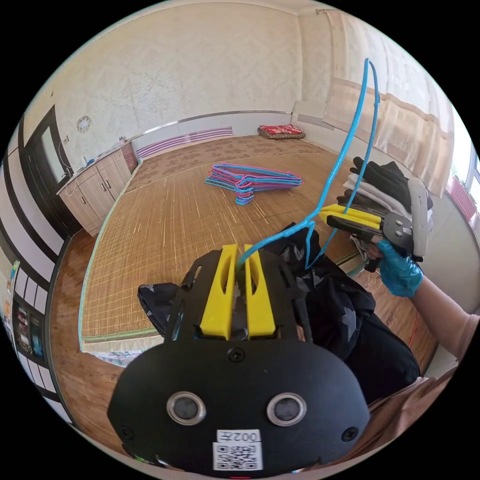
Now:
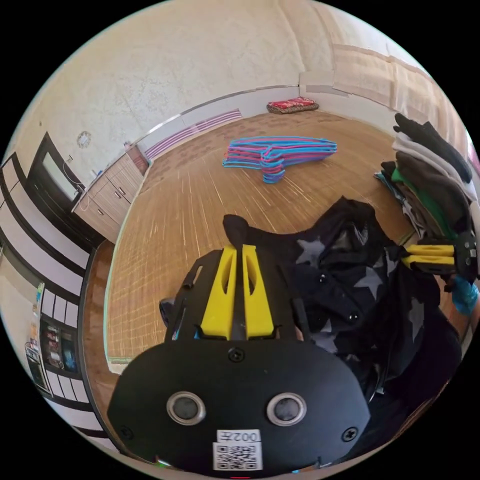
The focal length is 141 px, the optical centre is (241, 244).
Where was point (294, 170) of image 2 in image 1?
[263, 195]
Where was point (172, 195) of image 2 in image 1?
[157, 200]
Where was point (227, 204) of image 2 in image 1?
[203, 217]
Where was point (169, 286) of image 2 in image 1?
[147, 276]
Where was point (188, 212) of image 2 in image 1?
[169, 218]
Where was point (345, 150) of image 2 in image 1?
[313, 182]
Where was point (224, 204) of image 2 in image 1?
[200, 217]
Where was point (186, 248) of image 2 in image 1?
[164, 247]
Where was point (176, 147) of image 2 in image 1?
[167, 152]
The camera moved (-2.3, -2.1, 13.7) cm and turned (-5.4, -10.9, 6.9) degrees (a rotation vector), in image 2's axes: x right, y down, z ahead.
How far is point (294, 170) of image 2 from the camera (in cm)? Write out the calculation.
Same point in image 1: (263, 195)
Lens distortion: too large to triangulate
Depth ≈ 60.7 cm
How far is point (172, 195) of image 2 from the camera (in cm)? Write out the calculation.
Same point in image 1: (157, 200)
Lens distortion: too large to triangulate
Depth ≈ 81.1 cm
